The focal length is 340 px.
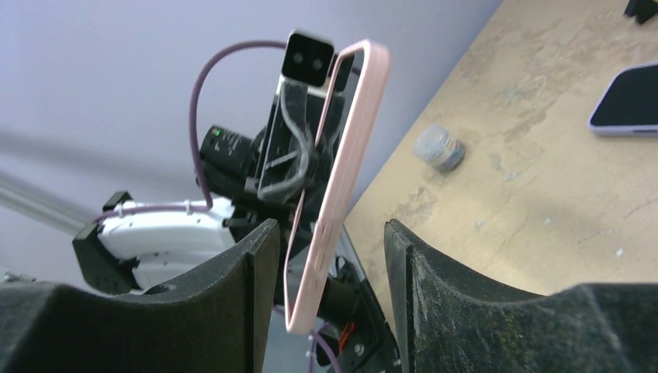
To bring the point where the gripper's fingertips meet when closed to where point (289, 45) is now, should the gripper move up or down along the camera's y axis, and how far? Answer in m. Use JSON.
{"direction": "up", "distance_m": 0.142}

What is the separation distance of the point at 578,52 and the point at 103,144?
2.635 feet

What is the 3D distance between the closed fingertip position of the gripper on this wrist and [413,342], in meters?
0.07

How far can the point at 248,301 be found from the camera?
9.5 cm

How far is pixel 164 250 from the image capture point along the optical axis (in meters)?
0.43

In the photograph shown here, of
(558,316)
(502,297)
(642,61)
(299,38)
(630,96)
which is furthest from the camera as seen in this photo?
(642,61)

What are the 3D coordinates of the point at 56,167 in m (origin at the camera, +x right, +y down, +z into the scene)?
(-0.557, -0.049, 0.665)

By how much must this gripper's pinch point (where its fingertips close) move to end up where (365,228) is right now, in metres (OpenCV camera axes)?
(0.059, 0.054, 0.504)

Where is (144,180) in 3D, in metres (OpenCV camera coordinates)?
(-0.397, -0.024, 0.697)

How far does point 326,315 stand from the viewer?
497mm

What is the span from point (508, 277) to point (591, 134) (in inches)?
6.65

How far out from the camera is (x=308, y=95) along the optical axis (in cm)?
27.6

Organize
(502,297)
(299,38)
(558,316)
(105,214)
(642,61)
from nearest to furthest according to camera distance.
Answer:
(558,316), (502,297), (299,38), (642,61), (105,214)

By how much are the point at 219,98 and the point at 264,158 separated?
443 mm

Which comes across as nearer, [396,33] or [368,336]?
[368,336]

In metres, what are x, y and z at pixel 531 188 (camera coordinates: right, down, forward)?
(0.218, -0.004, 0.372)

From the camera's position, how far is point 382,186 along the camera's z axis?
0.68 meters

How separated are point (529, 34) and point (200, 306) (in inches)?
24.34

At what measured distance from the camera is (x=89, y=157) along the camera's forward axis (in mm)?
666

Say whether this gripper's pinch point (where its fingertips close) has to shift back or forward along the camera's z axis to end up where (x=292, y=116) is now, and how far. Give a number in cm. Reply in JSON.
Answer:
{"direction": "forward", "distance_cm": 10.1}

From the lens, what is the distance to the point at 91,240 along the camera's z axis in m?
0.41

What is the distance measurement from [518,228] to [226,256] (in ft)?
1.14

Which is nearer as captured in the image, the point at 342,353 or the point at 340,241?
the point at 342,353

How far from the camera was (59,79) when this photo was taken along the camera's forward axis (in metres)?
0.61

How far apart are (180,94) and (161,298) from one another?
0.68m

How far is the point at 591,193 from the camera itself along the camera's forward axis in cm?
31.0

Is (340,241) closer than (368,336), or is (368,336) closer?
(368,336)
